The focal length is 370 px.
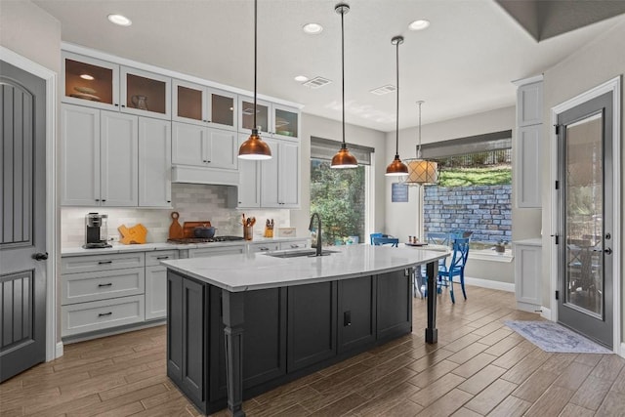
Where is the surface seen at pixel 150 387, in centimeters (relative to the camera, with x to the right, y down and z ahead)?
(-118, 130, 269)

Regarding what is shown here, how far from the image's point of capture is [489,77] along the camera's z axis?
4539mm

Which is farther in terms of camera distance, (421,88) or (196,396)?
(421,88)

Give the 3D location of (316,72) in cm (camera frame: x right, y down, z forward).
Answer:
(5, -160, 437)

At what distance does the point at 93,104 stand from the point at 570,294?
5433 millimetres

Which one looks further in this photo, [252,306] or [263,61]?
[263,61]

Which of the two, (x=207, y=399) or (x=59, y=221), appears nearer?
(x=207, y=399)

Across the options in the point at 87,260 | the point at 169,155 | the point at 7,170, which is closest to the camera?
the point at 7,170

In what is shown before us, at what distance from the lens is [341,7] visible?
2.95 metres

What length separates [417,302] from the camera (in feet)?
17.0

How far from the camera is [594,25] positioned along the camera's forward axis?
3.29 metres

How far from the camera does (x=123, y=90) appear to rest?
4016mm

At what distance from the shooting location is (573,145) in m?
3.98

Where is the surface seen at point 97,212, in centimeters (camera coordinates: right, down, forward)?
(-241, 4, 414)

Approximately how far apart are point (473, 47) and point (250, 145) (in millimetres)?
2518

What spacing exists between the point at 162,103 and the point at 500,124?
5.03 metres

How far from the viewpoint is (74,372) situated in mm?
2936

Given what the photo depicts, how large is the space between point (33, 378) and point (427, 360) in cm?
313

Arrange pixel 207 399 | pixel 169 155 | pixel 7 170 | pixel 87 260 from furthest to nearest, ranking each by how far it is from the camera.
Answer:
pixel 169 155, pixel 87 260, pixel 7 170, pixel 207 399

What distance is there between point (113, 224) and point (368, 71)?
3431mm

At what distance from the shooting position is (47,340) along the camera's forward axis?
3143 millimetres

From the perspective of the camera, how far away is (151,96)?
4.25 metres

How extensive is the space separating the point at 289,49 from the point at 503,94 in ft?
10.7
